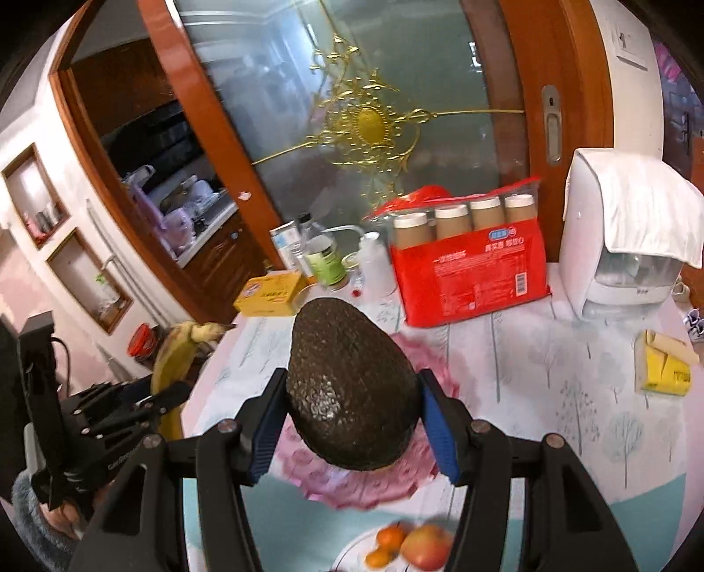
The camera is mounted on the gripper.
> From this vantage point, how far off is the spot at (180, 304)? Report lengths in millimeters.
1203 millimeters from the camera.
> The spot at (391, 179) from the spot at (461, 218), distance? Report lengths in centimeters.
About 20.2 centimeters, straight-line.
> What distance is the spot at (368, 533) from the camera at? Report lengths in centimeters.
The camera is 27.1 centimeters from the spot at (368, 533).
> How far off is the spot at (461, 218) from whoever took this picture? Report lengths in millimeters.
Roughly 385 millimeters from the viewpoint.
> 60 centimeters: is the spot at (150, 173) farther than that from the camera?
Yes.
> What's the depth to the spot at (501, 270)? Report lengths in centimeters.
Approximately 39.8 centimeters.
